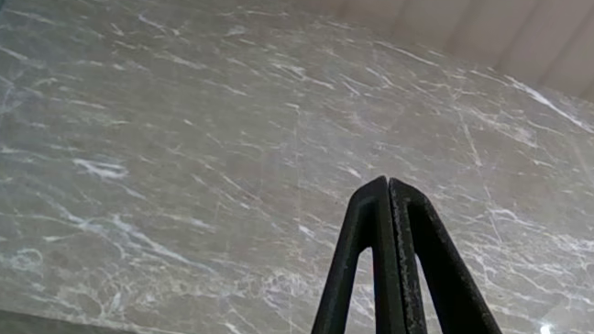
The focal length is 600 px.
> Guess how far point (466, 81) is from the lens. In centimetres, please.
~79.9 cm.
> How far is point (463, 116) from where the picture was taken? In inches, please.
~28.8 in.
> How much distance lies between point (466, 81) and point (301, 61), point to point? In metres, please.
~0.245 m.
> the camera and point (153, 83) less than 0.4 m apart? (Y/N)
N.
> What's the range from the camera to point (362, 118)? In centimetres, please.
~65.6 cm.
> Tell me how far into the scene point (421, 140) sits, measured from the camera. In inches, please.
~26.1 in.
